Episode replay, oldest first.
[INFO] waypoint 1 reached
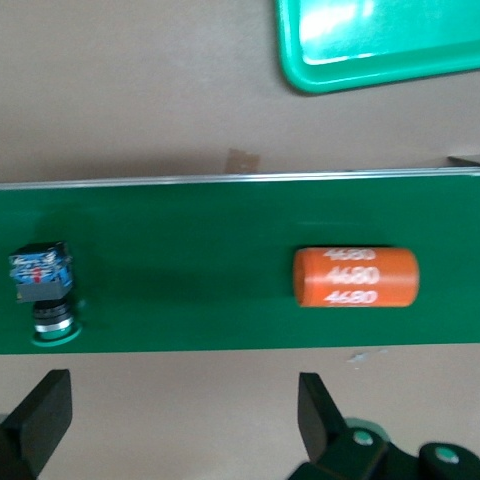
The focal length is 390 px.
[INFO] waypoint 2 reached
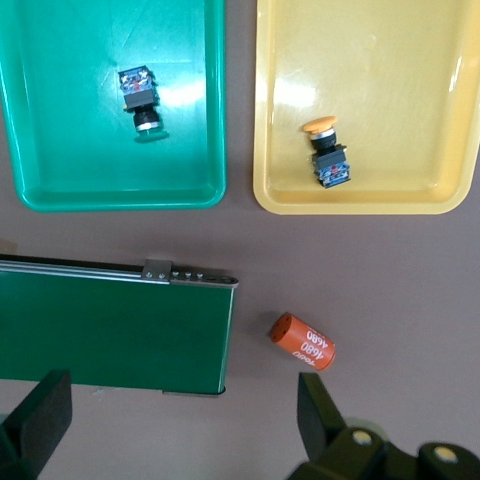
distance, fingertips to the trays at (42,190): 39.8 centimeters
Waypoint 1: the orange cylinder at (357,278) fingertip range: 16.5 centimeters
